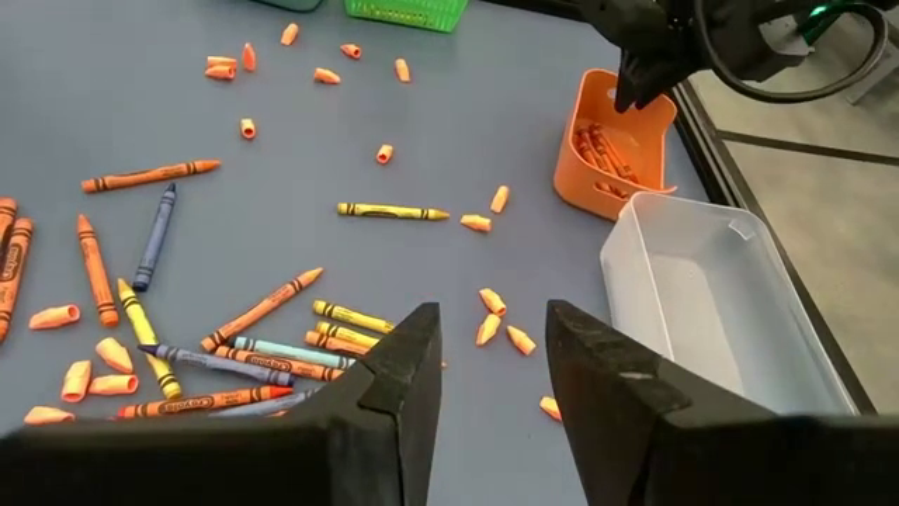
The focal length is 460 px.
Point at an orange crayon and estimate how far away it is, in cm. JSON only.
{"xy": [304, 280], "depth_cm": 32.5}
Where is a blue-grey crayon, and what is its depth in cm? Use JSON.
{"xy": [170, 196], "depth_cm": 33.7}
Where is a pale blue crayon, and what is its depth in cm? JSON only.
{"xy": [326, 359], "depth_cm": 29.7}
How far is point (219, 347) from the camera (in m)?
0.287
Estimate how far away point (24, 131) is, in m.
0.346
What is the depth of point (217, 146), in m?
0.378
